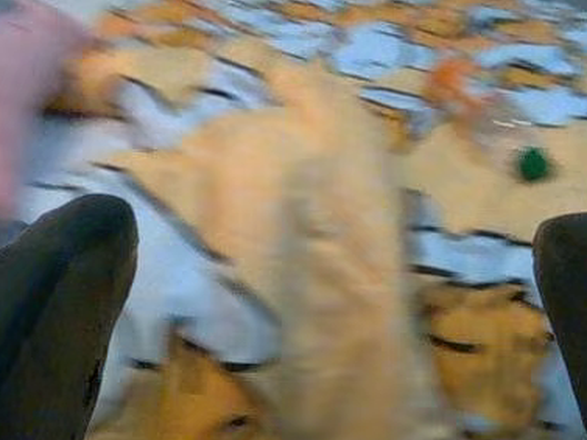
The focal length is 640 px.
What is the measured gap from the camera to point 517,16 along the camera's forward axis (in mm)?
978

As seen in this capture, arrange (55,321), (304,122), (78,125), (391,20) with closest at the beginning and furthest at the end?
(55,321) < (304,122) < (78,125) < (391,20)

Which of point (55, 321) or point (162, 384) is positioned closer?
point (55, 321)

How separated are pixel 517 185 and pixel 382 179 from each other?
0.443ft

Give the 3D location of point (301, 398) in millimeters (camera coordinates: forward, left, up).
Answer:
(402, -5, -112)

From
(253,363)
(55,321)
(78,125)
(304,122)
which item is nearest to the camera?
(55,321)

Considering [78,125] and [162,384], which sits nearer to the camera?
[162,384]

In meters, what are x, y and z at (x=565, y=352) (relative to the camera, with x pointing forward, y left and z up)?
(0.095, -0.040, -0.020)

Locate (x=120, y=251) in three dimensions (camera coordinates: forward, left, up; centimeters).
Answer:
(9.7, 2.6, -0.5)

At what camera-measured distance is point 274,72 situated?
614 mm

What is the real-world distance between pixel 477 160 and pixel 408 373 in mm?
229

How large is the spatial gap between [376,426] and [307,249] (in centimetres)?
11.7

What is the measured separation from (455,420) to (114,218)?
1.150 ft

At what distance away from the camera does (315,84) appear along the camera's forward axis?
0.556m

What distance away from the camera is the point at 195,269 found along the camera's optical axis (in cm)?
41.7

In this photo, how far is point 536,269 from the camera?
10.6 cm

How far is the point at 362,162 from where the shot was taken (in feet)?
1.471

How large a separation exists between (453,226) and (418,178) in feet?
0.227

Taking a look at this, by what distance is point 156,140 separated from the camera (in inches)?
21.51

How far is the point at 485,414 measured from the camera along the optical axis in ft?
1.319

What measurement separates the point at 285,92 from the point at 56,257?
0.518 meters

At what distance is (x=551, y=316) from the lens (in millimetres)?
100

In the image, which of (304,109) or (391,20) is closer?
(304,109)
